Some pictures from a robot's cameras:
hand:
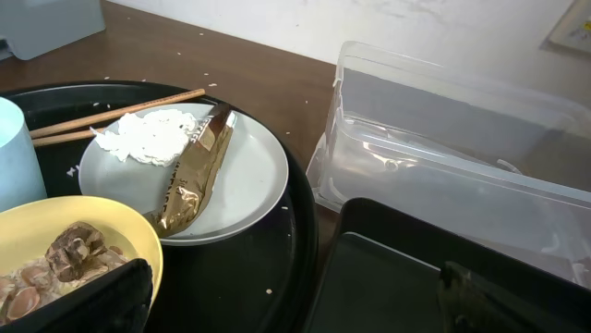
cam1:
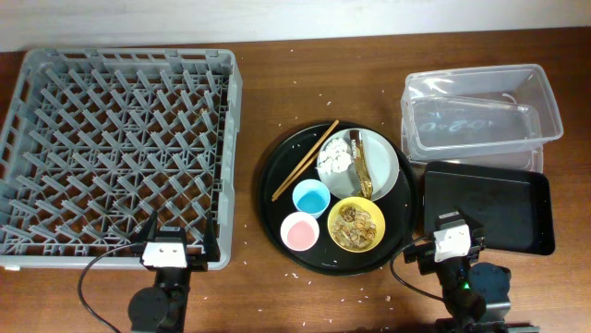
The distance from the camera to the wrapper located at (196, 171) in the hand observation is 0.266 meters.
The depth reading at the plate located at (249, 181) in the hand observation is 0.308 meters.
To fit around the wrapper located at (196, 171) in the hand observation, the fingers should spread 0.035 meters.
